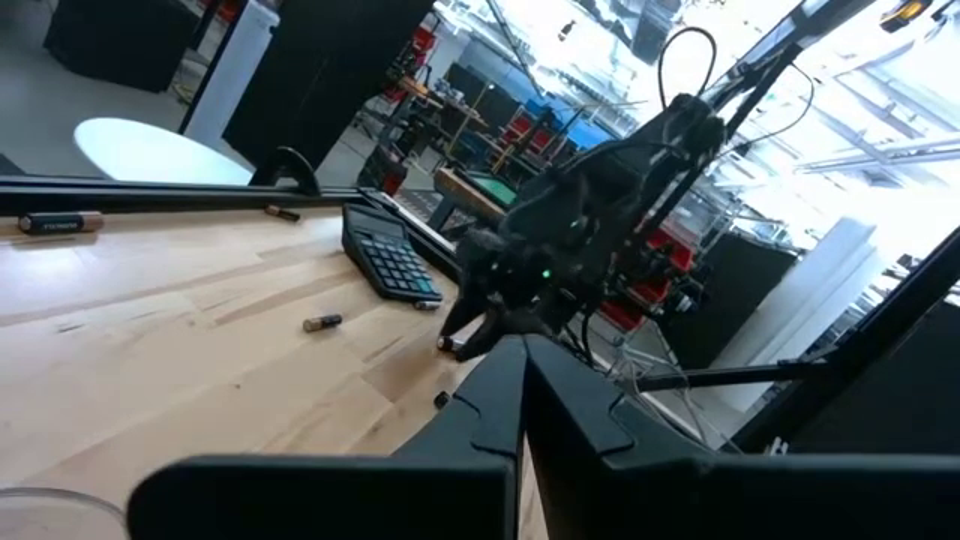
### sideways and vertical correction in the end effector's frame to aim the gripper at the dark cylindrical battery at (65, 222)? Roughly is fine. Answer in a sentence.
The gripper should go 309 mm left and 27 mm down.

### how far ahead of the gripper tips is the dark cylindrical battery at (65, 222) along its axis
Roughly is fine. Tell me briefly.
236 mm or so.

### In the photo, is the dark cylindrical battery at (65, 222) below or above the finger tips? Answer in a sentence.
In the photo, the dark cylindrical battery at (65, 222) is above the finger tips.

